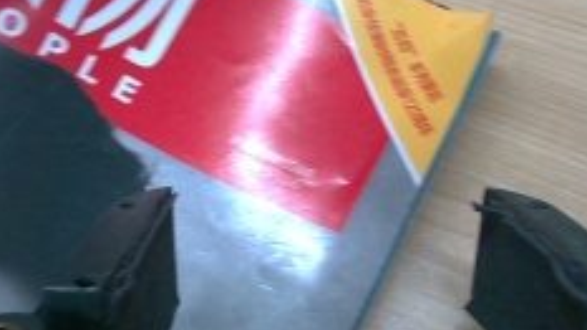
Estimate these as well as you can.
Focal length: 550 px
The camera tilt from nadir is 32 deg.
